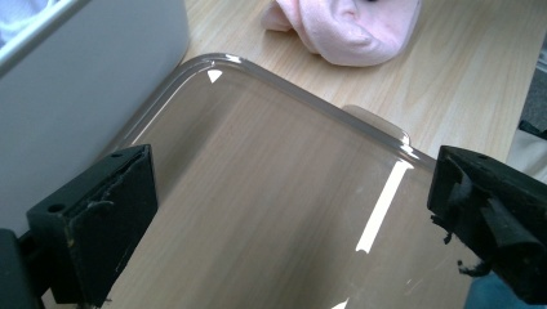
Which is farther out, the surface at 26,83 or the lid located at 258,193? the lid located at 258,193
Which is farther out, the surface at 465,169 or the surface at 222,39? the surface at 222,39
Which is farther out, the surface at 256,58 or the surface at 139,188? the surface at 256,58
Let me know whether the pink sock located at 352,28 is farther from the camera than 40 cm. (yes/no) no
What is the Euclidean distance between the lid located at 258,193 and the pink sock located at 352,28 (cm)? ~11.1 cm
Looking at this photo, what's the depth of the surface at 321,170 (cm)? ~15.5 cm
